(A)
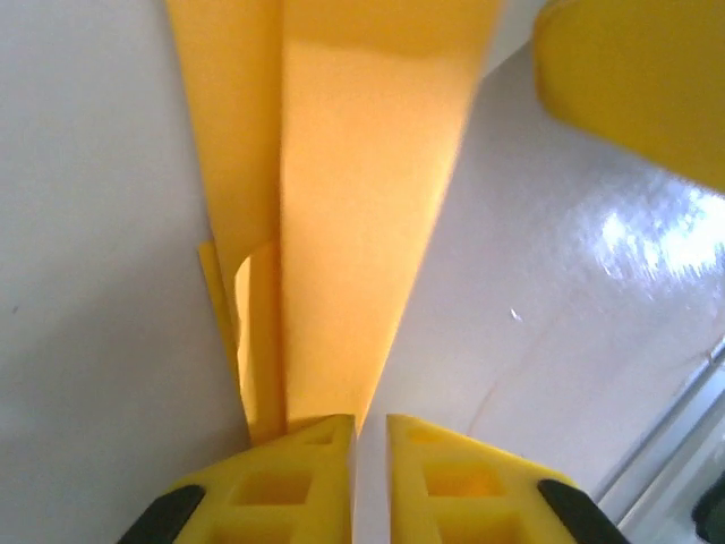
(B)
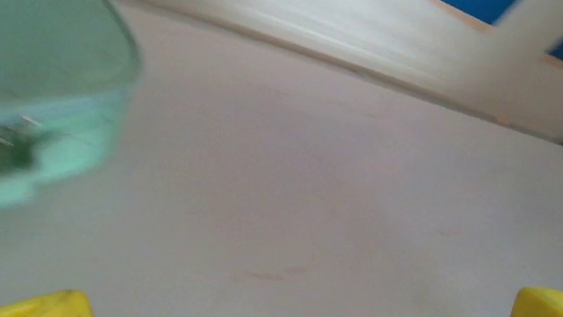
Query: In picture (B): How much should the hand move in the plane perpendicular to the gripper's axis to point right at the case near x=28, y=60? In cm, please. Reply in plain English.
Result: That's 15.7cm to the left and 1.8cm up.
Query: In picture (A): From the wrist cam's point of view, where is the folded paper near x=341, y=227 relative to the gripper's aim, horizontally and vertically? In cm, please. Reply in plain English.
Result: Adjust 0.5cm to the left and 4.5cm up.
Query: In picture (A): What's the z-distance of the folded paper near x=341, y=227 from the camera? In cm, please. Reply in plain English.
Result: 7.8cm or so.
